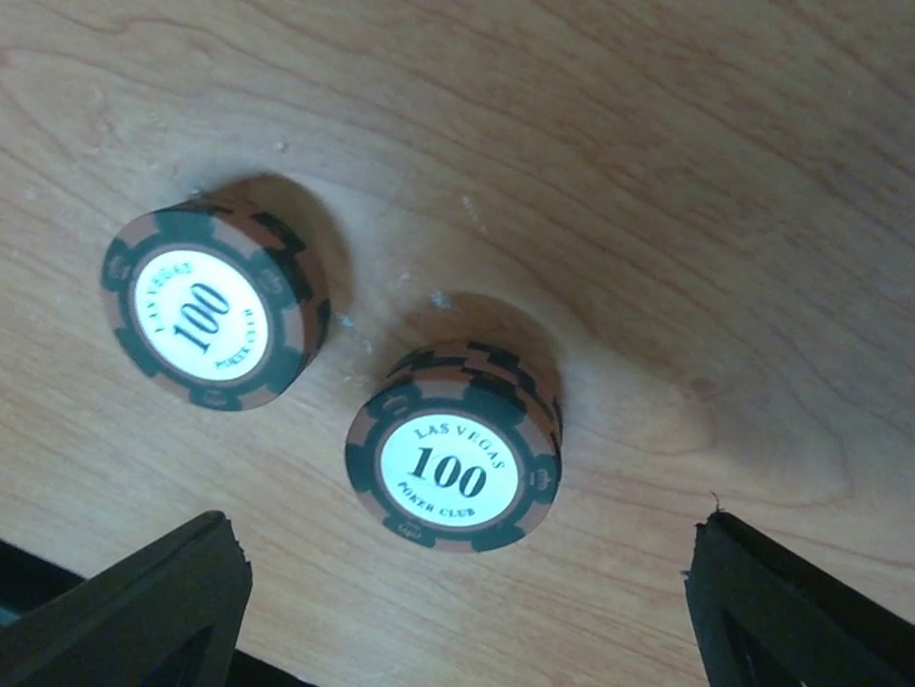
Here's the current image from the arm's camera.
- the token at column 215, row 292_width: 3.9 cm
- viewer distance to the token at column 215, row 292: 9.8 cm
